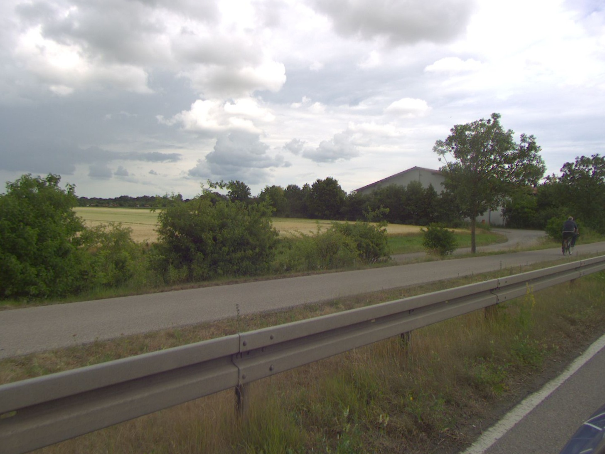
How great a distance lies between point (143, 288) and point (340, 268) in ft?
20.1

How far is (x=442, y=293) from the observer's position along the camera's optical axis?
9176 mm

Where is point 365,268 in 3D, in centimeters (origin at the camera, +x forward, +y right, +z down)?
(1286, 191, 122)

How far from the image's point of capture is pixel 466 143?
803 inches

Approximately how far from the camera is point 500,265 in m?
14.8

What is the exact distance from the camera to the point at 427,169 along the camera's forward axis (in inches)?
3009

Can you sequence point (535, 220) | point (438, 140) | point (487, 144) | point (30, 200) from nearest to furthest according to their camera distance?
point (30, 200)
point (487, 144)
point (438, 140)
point (535, 220)

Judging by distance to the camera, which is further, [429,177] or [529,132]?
[429,177]

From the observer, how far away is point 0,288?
7621mm

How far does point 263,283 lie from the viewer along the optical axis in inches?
371

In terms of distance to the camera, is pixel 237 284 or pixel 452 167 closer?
pixel 237 284

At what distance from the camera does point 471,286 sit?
32.6 feet

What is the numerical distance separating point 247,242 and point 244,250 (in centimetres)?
36

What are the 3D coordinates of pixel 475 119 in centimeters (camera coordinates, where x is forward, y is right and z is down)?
(2203, 887, -536)

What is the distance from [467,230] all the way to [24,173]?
4745cm

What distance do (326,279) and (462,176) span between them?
42.2 ft

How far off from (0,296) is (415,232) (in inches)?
1450

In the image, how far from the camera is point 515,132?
21.5 m

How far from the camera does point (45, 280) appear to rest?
7.52m

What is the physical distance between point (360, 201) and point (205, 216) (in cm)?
6159

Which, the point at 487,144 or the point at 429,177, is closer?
the point at 487,144

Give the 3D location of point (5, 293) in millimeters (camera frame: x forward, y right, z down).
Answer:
(7066, -5386, 1161)

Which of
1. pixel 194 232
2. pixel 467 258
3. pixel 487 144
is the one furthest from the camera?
pixel 487 144
